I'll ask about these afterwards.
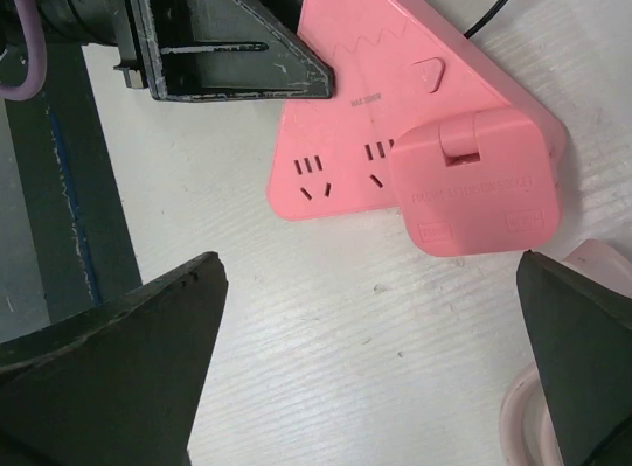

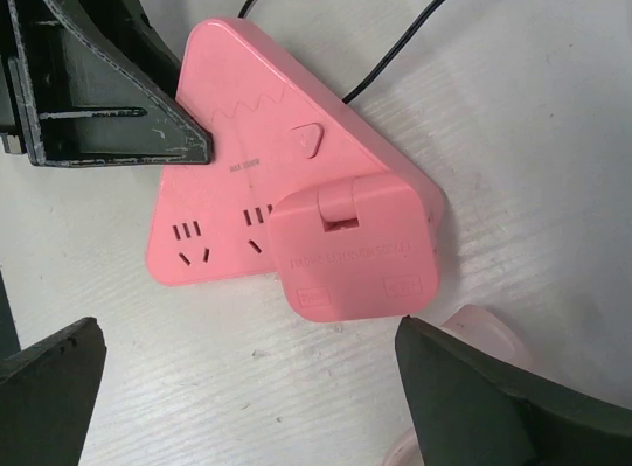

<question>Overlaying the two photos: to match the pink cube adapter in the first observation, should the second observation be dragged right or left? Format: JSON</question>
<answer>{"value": "right"}</answer>
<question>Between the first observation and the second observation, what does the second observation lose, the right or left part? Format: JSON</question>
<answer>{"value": "left"}</answer>
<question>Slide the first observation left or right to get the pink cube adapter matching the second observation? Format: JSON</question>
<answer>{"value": "left"}</answer>
